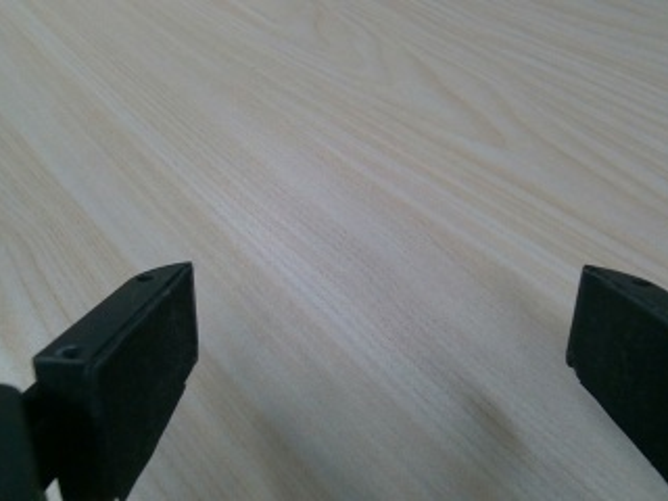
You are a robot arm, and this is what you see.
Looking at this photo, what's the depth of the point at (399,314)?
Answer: Around 135mm.
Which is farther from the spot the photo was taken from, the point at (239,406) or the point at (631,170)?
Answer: The point at (631,170).
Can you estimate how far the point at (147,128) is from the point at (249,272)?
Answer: Around 80mm.
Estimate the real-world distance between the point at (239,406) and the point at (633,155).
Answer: Around 171mm.
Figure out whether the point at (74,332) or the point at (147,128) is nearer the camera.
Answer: The point at (74,332).
